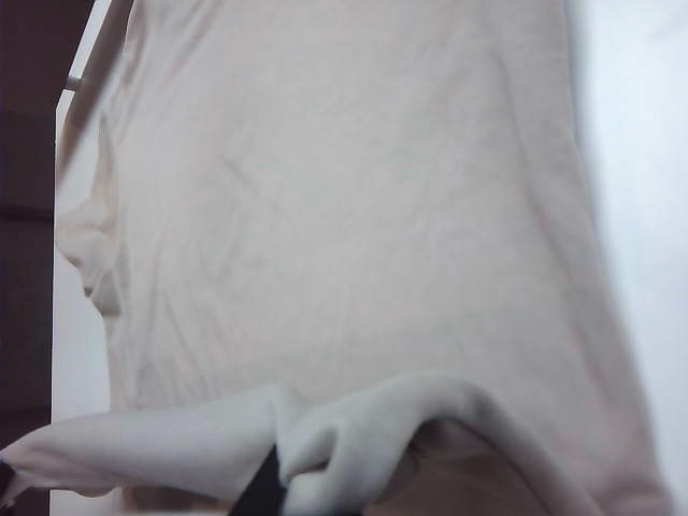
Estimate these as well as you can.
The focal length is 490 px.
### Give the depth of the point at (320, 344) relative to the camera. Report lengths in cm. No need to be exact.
24 cm.

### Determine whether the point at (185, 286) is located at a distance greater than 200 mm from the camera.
Yes.

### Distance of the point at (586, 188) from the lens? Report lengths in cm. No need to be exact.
15 cm.

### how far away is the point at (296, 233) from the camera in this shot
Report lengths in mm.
268 mm.

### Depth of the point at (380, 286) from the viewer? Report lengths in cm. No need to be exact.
21 cm.

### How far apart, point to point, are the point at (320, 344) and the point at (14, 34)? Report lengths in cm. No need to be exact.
68 cm.

